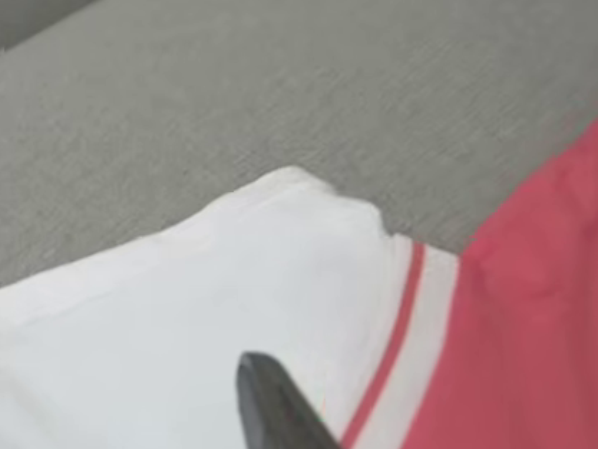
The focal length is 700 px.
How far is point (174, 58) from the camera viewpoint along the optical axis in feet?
0.95

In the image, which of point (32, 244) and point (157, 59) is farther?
point (157, 59)

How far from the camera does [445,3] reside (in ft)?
1.08

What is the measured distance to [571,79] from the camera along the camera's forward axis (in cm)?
30.7

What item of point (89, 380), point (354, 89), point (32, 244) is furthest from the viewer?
point (354, 89)

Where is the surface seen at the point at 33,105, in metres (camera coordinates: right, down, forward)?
(-0.102, -0.048, 0.268)

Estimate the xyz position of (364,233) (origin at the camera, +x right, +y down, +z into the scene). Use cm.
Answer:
(1.9, 0.3, 23.3)

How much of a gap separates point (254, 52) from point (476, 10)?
94mm

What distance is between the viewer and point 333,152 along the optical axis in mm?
264

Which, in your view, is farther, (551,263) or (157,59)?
(157,59)

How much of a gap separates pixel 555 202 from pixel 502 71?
68mm

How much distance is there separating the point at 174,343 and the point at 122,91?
0.384ft

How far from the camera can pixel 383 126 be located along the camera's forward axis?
276mm

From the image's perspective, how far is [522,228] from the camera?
9.87 inches

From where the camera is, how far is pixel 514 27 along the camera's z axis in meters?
0.32

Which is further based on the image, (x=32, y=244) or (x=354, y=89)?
(x=354, y=89)

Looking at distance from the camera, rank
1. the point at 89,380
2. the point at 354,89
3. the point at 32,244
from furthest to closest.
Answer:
1. the point at 354,89
2. the point at 32,244
3. the point at 89,380

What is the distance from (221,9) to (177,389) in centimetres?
18.3

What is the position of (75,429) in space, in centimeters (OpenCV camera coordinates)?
(-6.0, 5.6, 18.2)

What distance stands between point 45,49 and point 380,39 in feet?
0.45

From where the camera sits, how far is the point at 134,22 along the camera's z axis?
309 millimetres

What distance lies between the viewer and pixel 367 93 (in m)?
0.29
